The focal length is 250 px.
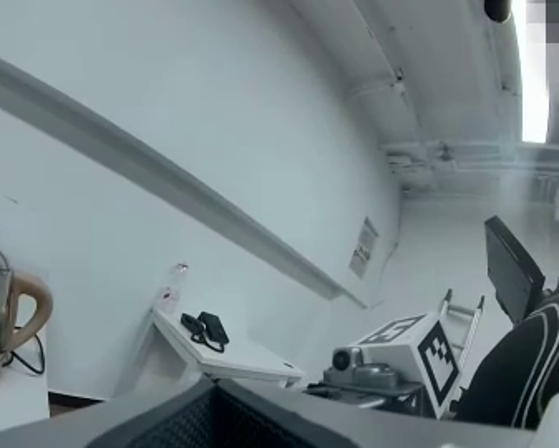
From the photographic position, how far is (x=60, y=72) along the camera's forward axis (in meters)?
0.71

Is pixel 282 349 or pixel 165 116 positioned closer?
pixel 165 116

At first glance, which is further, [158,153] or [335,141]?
[335,141]

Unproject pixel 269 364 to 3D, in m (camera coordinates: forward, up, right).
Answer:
(1.171, -0.719, -0.028)

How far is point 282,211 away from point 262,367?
0.98 m

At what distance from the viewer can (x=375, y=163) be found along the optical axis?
269.4 cm

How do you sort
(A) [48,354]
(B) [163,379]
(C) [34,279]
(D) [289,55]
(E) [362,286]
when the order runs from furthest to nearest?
(E) [362,286] → (D) [289,55] → (B) [163,379] → (A) [48,354] → (C) [34,279]

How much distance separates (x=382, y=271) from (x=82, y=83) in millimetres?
3346

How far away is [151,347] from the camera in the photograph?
1179mm

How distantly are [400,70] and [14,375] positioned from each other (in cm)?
257.5

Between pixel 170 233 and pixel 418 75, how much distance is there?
2378mm

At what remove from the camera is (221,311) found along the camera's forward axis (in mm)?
1539

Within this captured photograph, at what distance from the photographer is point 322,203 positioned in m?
2.02

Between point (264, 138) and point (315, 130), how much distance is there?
1.798 ft

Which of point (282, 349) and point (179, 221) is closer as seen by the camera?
point (179, 221)

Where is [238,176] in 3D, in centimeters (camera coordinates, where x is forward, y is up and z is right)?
(139.8, 26.9, -22.6)

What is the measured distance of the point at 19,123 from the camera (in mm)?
700

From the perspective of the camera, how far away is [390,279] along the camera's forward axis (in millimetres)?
3072

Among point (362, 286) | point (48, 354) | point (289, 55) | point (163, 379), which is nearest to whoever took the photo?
point (48, 354)

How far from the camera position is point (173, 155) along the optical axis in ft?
3.64

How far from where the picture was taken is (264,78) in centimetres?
150.9

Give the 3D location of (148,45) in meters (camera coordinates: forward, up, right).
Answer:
(0.980, 0.879, -0.567)

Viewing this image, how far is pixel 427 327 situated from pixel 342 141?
7.186ft
